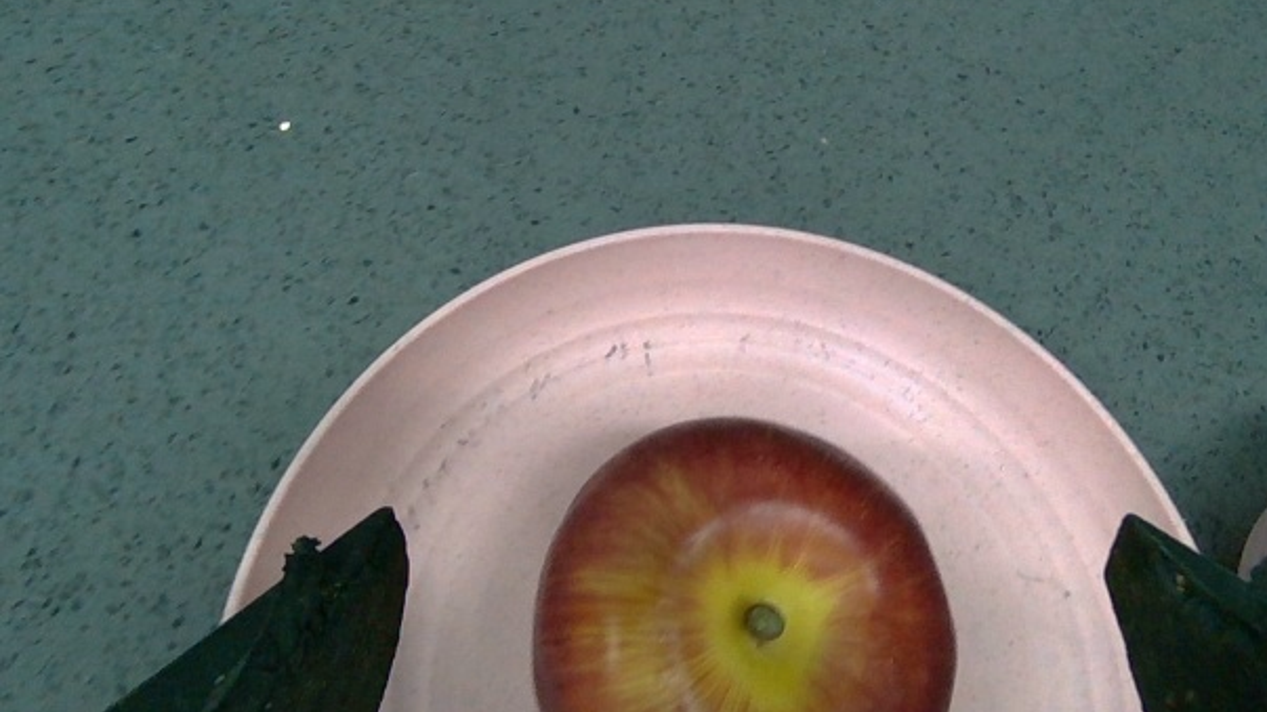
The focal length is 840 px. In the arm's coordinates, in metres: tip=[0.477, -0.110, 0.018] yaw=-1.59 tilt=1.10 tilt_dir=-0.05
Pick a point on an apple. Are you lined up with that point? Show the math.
Apple: pixel (746, 641)
Where the gripper would land if lowered straight down: (714, 632)
Gap right in the picture ≈ 0.005 m
Gap up in the picture ≈ -0.001 m
Picture right, in the arm's axes = (cos(yaw), sin(yaw)) = (cos(-1.59), sin(-1.59)) = (-0.019, -1.000)
Picture up, in the arm's axes = (-sin(yaw), cos(yaw)) = (1.000, -0.019)
Move = gap right · picture right + gap up · picture up = 0.005 · (-0.019, -1.000) + (-0.001) · (1.000, -0.019) = (-0.001, -0.005) m
New position = tip + move = (0.477, -0.110) + (-0.001, -0.005) = (0.476, -0.115) m
Distance to move = √((-0.001)² + (-0.005)²) = 0.005 m
Lined up (within 0.02 m)? 0.005 < 0.02, so yes
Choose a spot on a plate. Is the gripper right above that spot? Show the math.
Plate: pixel (633, 358)
Where the gripper would land if lowered straight down: (714, 632)
Gap right in the picture ≈ -0.014 m
Gap up in the picture ≈ 0.089 m
Picture right, in the arm's axes = (cos(yaw), sin(yaw)) = (cos(-1.59), sin(-1.59)) = (-0.019, -1.000)
Picture up, in the arm's axes = (-sin(yaw), cos(yaw)) = (1.000, -0.019)
Move = gap right · picture right + gap up · picture up = -0.014 · (-0.019, -1.000) + 0.089 · (1.000, -0.019) = (0.089, 0.012) m
New position = tip + move = (0.477, -0.110) + (0.089, 0.012) = (0.566, -0.098) m
Distance to move = √(0.089² + 0.012²) = 0.090 m
Lined up (within 0.02 m)? 0.090 ≥ 0.02, so no
